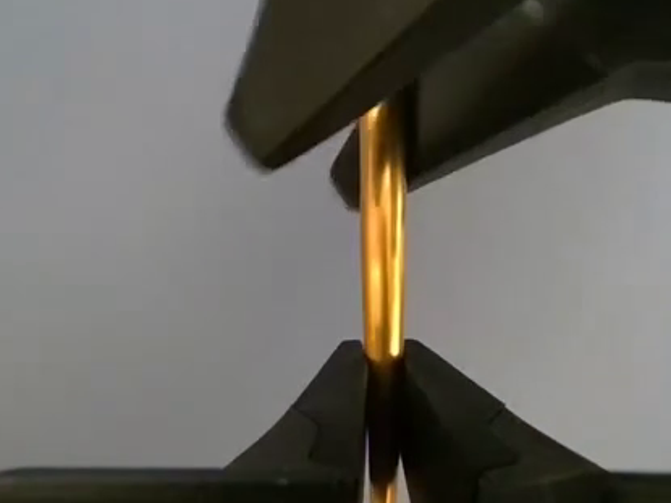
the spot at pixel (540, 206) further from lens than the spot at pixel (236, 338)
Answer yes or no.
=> Yes
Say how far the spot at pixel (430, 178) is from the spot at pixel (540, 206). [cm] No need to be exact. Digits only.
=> 15
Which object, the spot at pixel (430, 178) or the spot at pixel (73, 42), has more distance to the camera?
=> spot at pixel (73, 42)
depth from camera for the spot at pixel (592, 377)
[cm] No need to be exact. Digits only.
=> 23
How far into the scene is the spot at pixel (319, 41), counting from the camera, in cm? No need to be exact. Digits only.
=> 7
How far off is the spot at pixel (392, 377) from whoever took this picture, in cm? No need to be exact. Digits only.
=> 9
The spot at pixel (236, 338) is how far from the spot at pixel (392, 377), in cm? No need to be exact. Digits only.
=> 9
